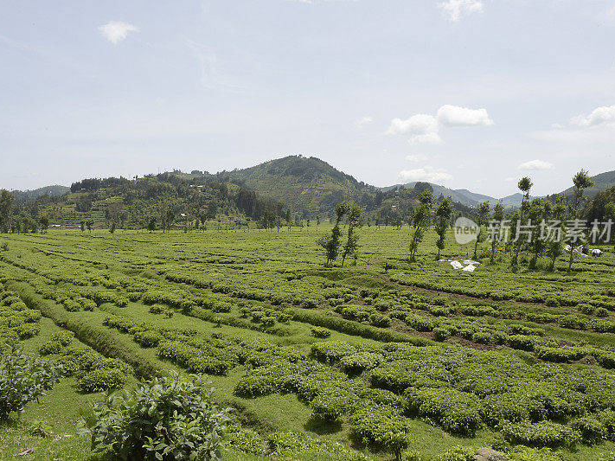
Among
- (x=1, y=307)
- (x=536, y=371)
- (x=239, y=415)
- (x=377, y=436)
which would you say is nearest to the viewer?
(x=377, y=436)

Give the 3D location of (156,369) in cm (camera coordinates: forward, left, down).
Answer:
(2087, 1037, 956)

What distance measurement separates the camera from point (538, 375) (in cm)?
1923

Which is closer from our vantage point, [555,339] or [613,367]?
[613,367]

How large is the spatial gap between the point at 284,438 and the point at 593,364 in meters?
21.9

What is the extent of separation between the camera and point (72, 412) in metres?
16.1

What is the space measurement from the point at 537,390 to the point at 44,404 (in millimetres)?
26647

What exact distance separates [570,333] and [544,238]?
4645 cm

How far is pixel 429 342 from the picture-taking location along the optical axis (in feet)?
84.0

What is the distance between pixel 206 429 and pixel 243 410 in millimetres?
9417

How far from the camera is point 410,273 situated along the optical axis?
179ft

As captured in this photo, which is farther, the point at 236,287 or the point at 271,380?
the point at 236,287

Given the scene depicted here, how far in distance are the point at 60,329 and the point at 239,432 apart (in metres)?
24.0

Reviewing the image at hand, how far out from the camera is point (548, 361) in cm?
2254

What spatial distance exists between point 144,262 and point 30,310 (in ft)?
112

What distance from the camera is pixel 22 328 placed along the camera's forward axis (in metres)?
26.4

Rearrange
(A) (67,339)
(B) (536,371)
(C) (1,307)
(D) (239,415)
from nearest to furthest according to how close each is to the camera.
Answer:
(D) (239,415), (B) (536,371), (A) (67,339), (C) (1,307)

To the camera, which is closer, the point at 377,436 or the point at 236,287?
the point at 377,436

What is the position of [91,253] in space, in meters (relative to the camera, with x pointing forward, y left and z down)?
(78.43, 55.88, 6.19)

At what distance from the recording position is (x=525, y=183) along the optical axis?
236 ft

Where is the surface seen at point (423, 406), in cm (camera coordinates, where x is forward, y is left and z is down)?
(1586, -587, 901)

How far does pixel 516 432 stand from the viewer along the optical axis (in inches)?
552

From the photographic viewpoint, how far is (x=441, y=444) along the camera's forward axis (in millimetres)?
13828
